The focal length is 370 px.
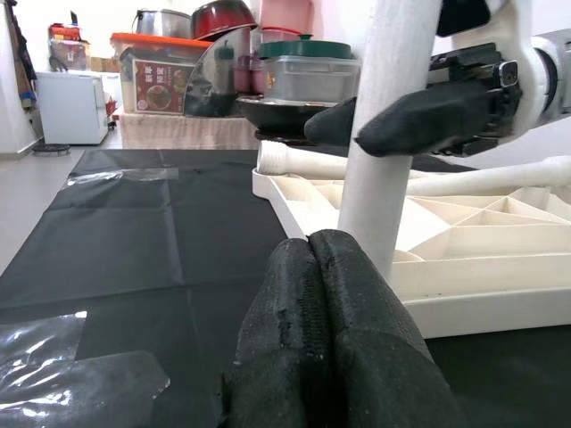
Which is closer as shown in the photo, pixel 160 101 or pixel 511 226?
pixel 511 226

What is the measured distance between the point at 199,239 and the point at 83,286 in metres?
0.122

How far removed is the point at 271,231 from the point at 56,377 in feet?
0.816

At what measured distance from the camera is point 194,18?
128.9cm

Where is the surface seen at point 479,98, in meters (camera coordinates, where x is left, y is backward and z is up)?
(-0.091, -0.173, 0.053)

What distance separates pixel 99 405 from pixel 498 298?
0.265 meters

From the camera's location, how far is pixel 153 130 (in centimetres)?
120.1

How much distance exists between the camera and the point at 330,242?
3.35 inches

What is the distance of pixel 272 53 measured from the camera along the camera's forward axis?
3.480ft

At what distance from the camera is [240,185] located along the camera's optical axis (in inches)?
22.13

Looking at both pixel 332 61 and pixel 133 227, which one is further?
pixel 332 61

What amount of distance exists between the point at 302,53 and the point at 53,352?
0.987 meters

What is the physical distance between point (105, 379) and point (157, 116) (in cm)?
111.4

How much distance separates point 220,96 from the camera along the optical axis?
1.331 meters

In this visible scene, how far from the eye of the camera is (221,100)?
4.368 feet

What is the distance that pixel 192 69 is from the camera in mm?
1216

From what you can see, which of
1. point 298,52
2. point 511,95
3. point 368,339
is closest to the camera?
point 368,339

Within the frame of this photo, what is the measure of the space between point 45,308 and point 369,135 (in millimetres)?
267

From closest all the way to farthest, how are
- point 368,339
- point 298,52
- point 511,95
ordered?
point 368,339 → point 511,95 → point 298,52

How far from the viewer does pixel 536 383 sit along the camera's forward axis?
0.231m

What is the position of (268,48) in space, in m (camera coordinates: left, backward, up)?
(0.062, -1.068, 0.476)

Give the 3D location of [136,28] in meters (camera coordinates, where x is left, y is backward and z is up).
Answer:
(0.620, -1.450, 0.727)

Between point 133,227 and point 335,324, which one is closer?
point 335,324
